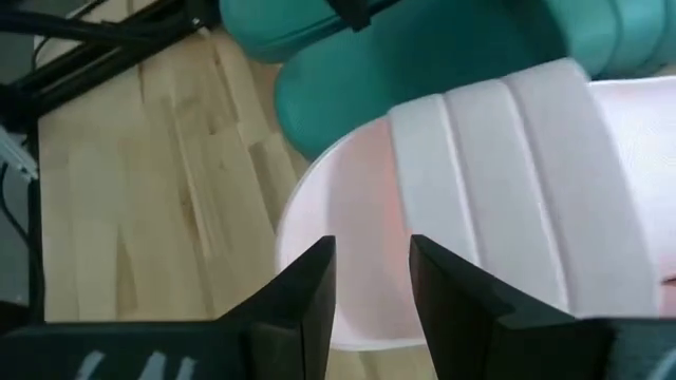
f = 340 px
(1) quick q: the surface at (35,276) under 100 cm from the cam?
a) No b) Yes
Solution: b) Yes
(2) The surface at (19,41) — depth?
a) 57.3 cm b) 22.1 cm c) 35.6 cm d) 92.4 cm
Solution: a) 57.3 cm
(3) What's the camera depth reading for the surface at (238,96)?
a) 79.7 cm b) 15.1 cm c) 26.3 cm d) 45.8 cm
Solution: d) 45.8 cm
(4) What distance separates the surface at (50,109) from the camera?
a) 54.6 cm b) 33.0 cm c) 20.0 cm d) 12.1 cm
Solution: a) 54.6 cm
(5) Along the viewing direction, how far away is the surface at (58,341)?
a) 1.9 cm b) 3.6 cm
Solution: b) 3.6 cm
